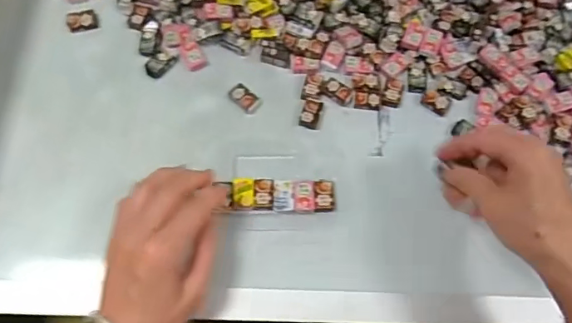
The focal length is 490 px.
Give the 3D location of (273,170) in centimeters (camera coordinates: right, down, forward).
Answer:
(-1.0, 0.8, 42.5)

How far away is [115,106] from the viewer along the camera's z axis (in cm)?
44.3

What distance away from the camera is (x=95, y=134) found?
43.2 cm

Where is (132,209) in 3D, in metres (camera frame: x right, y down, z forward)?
(-0.108, 0.034, 0.348)

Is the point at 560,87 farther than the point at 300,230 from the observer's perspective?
Yes

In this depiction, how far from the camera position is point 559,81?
0.458 meters

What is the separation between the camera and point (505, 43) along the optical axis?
46.6 cm

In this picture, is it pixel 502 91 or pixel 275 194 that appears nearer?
pixel 275 194

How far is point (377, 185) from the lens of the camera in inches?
17.04

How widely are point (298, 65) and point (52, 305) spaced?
0.944ft

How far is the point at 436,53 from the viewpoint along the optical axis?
18.24 inches

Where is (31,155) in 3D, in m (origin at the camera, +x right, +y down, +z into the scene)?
(-0.217, -0.005, 0.421)

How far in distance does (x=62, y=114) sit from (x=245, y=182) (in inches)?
6.86

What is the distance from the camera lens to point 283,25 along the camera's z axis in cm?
47.4

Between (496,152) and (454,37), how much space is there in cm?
17.3

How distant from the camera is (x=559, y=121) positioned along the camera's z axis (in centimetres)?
44.0

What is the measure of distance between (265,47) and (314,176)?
0.420 feet

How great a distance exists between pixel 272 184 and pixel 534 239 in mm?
200

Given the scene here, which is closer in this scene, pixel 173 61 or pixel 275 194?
pixel 275 194

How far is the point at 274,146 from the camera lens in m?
0.436
